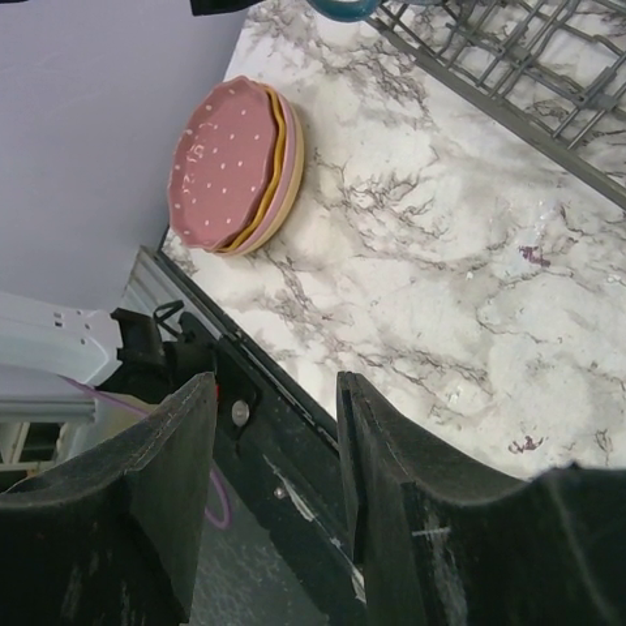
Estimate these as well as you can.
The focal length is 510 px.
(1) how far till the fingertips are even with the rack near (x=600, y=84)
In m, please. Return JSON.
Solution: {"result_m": 0.257}
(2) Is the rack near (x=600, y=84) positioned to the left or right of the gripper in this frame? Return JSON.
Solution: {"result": "right"}
